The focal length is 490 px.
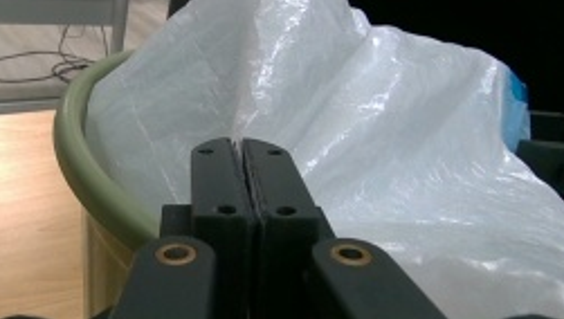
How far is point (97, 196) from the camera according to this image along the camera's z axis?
14.0 cm

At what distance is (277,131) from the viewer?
15.2 cm

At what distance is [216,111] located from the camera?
0.17m

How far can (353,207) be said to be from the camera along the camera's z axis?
0.533ft

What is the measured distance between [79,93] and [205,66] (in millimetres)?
57

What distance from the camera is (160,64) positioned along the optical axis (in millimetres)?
179

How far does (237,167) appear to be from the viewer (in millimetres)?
109

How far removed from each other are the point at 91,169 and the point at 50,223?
0.29 m

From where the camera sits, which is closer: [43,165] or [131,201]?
[131,201]

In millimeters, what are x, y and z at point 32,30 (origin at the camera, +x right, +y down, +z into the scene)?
(-1298, -679, 2423)

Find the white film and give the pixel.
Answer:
(405,151)

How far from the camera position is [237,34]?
18.0cm

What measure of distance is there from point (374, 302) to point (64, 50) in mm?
2540

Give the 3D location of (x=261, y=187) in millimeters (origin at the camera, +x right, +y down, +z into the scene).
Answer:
(-4, 6, 97)

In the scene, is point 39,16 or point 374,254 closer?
point 374,254

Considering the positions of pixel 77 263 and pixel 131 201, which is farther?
pixel 77 263

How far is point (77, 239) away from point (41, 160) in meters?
0.13

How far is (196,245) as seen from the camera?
7.7 cm
